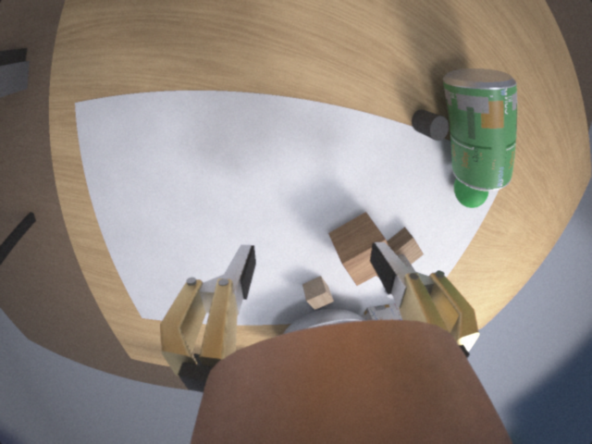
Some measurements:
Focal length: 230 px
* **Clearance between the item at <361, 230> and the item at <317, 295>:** 3.9 cm
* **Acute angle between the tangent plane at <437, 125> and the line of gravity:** 89 degrees
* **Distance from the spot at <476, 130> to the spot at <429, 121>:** 4.4 cm
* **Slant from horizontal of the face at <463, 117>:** 81 degrees
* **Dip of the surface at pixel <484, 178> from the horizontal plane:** 47 degrees
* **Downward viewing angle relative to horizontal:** 53 degrees
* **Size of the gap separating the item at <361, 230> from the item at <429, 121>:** 10.2 cm
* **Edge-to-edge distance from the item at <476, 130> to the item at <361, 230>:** 10.5 cm
